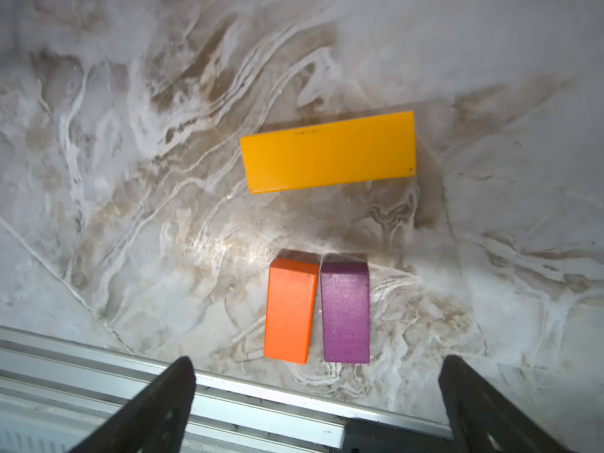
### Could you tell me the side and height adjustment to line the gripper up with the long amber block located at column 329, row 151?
Before approaching the long amber block located at column 329, row 151, the arm must first move 0.4cm to the right and 6.1cm up.

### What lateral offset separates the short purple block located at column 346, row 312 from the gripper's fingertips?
Laterally, the short purple block located at column 346, row 312 lies away from the gripper tips by 1.5cm to the right.

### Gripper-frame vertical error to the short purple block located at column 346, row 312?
The up/down move of the end effector in its own frame that lines it up with the short purple block located at column 346, row 312 is 2.5cm down.

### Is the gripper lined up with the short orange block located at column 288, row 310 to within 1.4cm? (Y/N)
N

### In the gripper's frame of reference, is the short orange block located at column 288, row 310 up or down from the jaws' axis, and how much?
In gripper coordinates, the vertical correction needed to align with the short orange block located at column 288, row 310 is 2.6cm down.

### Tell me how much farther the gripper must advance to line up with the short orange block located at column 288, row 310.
Measured along the approach axis, the fingertips are short of the short orange block located at column 288, row 310 by 5.6cm.

